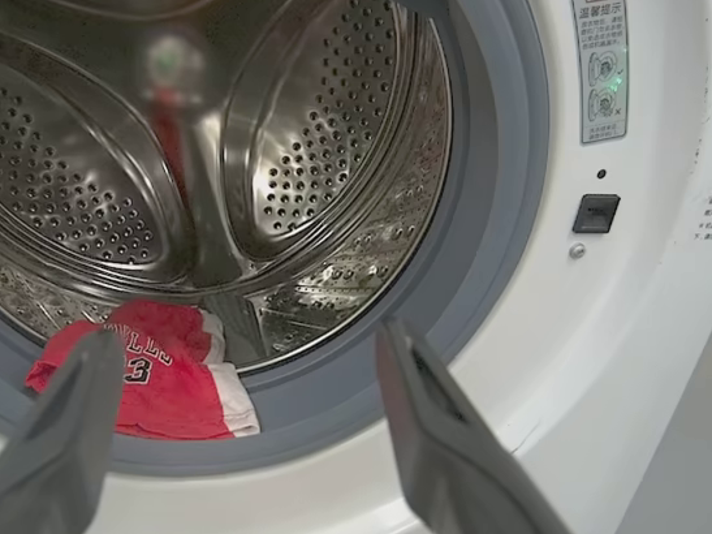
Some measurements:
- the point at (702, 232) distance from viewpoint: 37 cm.
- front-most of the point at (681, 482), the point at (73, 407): The point at (73, 407).
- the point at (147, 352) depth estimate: 42 cm.
